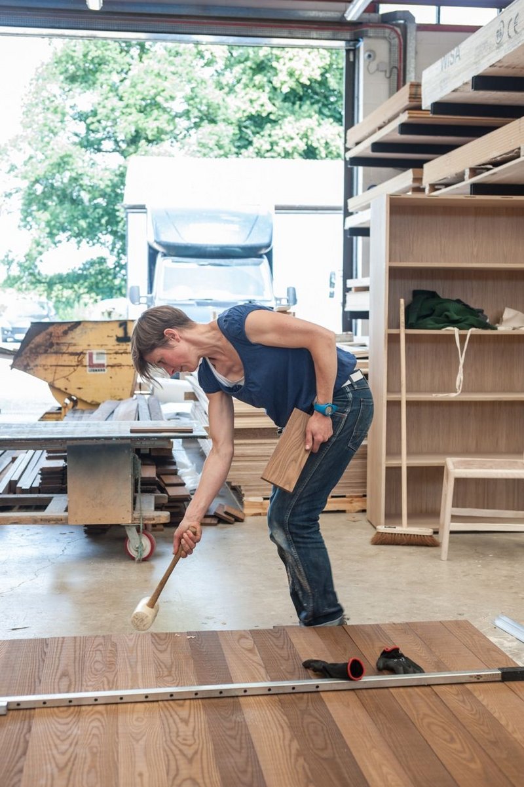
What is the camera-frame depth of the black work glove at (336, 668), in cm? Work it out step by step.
Edges: (303, 668), (364, 668)
Real size across the view ≈ 16.7 cm
Size in pixels = 364 - 303 = 61 px
Focal length ≈ 870 px
Distance from the camera = focal length * real size / size in pixels = 870 * 16.7 / 61 = 238.2 cm
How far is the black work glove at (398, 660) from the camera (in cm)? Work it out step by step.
Edges: (376, 668), (422, 668)
Real size across the view ≈ 13.2 cm
Size in pixels = 422 - 376 = 46 px
Distance from the camera = focal length * real size / size in pixels = 870 * 13.2 / 46 = 249.7 cm
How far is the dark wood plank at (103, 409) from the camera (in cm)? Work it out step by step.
Edges: (90, 419), (120, 401)
Real size across the view ≈ 25.9 cm
Size in pixels = sqrt((120 - 90)^2 + (419 - 401)^2) = 35 px
Distance from the camera = focal length * real size / size in pixels = 870 * 25.9 / 35 = 643.8 cm
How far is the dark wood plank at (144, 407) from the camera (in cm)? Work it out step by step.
Edges: (142, 394), (144, 421)
Real size across the view ≈ 19.2 cm
Size in pixels = sqrt((144 - 142)^2 + (421 - 394)^2) = 27 px
Distance from the camera = focal length * real size / size in pixels = 870 * 19.2 / 27 = 618.7 cm
